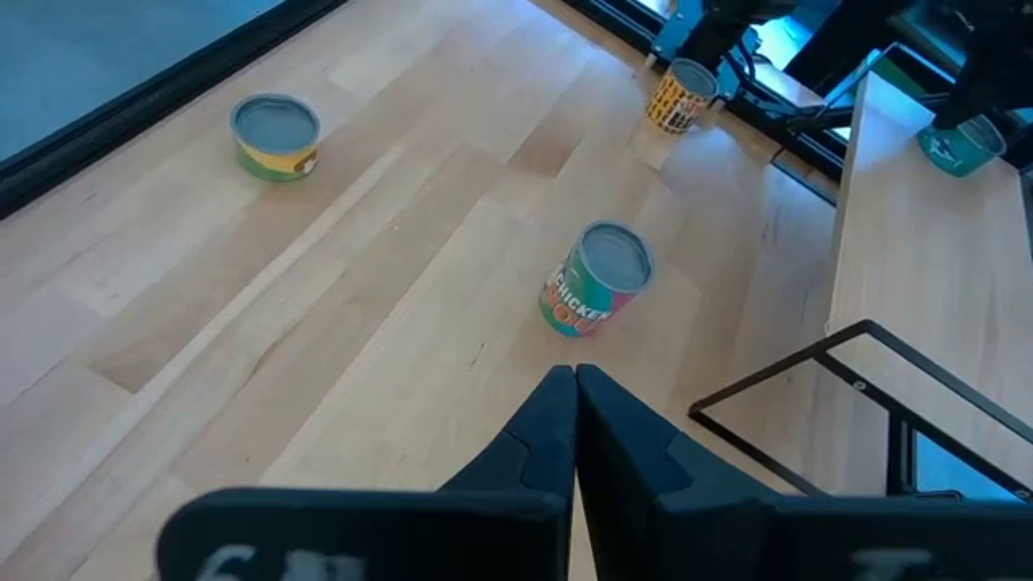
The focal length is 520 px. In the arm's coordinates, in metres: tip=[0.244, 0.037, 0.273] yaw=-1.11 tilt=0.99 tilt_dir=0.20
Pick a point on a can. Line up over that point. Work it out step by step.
Can: pixel (604, 275)
Where the gripper would land: (373, 559)
Gap right in the picture ~ 0.128 m
Gap up in the picture ~ 0.188 m
Picture right, in the arm's axes = (cos(yaw), sin(yaw)) = (cos(-1.11), sin(-1.11)) = (0.445, -0.896)
Picture up, in the arm's axes = (-sin(yaw), cos(yaw)) = (0.896, 0.445)
Move = gap right * picture right + gap up * picture up = 0.128 * (0.445, -0.896) + 0.188 * (0.896, 0.445) = (0.225, -0.031) m
Target = tip + move = (0.244, 0.037) + (0.225, -0.031) = (0.469, 0.006) m
Distance to move = sqrt(0.225**2 + (-0.031)**2) = 0.227 m
Lined up already (within 0.02 m)? 0.227 >= 0.02, so no
